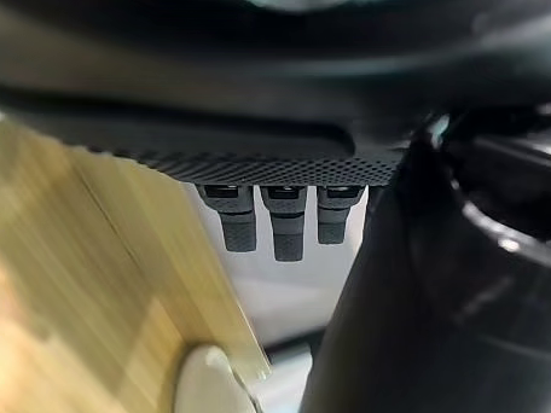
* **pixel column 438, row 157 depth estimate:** 0.058 m
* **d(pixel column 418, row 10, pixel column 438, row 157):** 0.022 m
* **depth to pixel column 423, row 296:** 0.059 m
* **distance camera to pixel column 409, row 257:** 0.061 m
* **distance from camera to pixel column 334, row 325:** 0.082 m
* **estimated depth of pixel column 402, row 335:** 0.064 m
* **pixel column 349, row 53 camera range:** 0.052 m
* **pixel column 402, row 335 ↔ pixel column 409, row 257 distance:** 0.015 m
